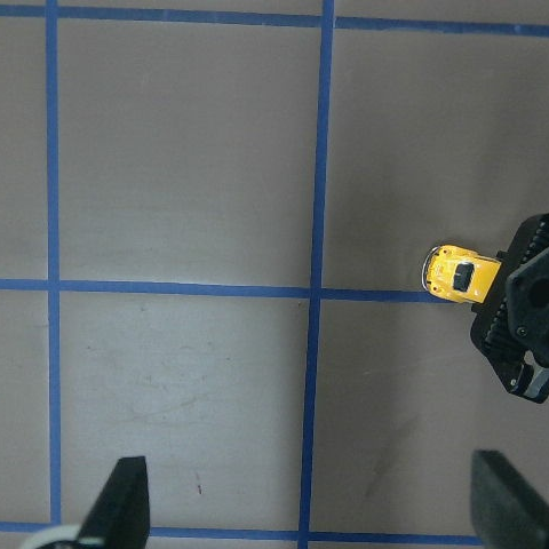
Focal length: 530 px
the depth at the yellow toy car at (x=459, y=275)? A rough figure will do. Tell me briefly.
That's 45 centimetres.
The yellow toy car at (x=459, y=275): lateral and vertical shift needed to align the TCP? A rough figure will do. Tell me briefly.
Approximately 15 centimetres right and 3 centimetres up.
